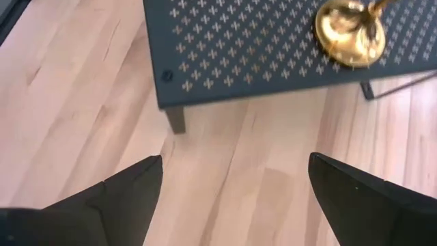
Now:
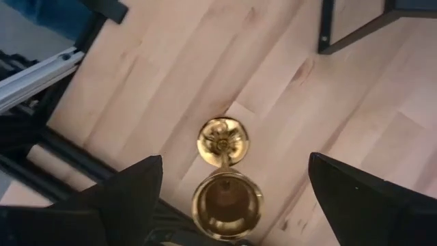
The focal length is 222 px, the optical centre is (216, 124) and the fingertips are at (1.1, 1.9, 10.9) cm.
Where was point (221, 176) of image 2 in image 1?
out of view
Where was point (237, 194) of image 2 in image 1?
out of view
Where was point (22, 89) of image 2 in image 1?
out of view
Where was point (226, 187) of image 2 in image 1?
out of view
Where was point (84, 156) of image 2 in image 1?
out of view
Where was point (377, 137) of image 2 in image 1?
[255, 198]
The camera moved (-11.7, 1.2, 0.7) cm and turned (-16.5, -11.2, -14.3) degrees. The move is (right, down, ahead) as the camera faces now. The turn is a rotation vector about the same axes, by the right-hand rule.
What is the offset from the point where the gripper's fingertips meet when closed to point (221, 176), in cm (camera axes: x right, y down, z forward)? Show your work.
In image 1: out of view, so can't triangulate
Depth by eye ≈ 10.5 cm
Right of the camera = (x - centre x) * depth / focal length = (221 - 216) * 10.5 / 222 = 0.2 cm
Down from the camera = (y - centre y) * depth / focal length = (176 - 124) * 10.5 / 222 = 2.5 cm
From the fingertips = (right, down, depth) - fingertips = (0.2, 2.5, 10.5) - (1.1, 1.9, 10.9) = (-0.9, 0.6, -0.4) cm
Is that point where the fingertips would close? yes
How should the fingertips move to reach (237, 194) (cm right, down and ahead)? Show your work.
In image 1: out of view, so can't triangulate
Depth by eye ≈ 10.9 cm
Right of the camera = (x - centre x) * depth / focal length = (237 - 216) * 10.9 / 222 = 1.0 cm
Down from the camera = (y - centre y) * depth / focal length = (194 - 124) * 10.9 / 222 = 3.4 cm
From the fingertips = (right, down, depth) - fingertips = (1.0, 3.4, 10.9) - (1.1, 1.9, 10.9) = (-0.1, 1.5, 0.0) cm
Is that point where the fingertips would close? maybe
